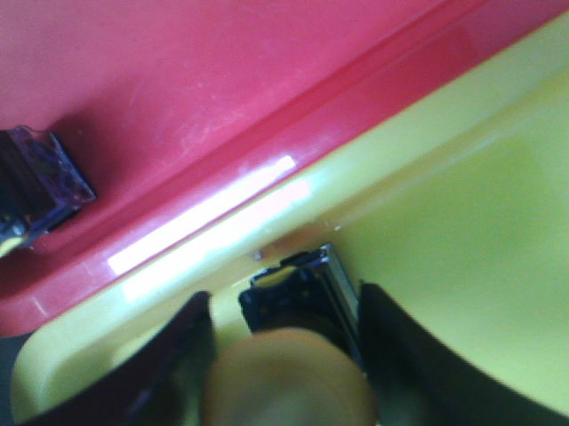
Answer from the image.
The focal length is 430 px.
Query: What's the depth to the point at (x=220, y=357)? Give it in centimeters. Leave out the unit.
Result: 9.5
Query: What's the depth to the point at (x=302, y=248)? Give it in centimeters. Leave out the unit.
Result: 15.9
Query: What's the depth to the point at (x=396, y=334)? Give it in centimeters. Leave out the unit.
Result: 10.2
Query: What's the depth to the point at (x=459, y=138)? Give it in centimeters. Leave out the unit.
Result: 13.2
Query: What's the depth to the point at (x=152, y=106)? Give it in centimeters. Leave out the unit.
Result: 16.0
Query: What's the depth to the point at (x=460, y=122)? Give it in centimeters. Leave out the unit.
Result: 12.1
